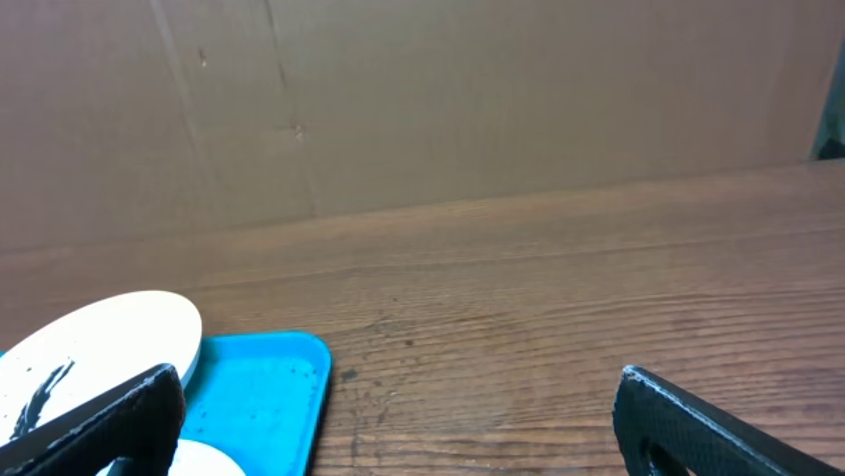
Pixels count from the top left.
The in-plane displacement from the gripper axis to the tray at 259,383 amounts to 0.110 metres left and 0.193 metres down.
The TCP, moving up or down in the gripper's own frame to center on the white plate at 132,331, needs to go 0.194 metres down.
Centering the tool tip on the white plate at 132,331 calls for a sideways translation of 0.247 metres left.
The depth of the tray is 0.357 metres.
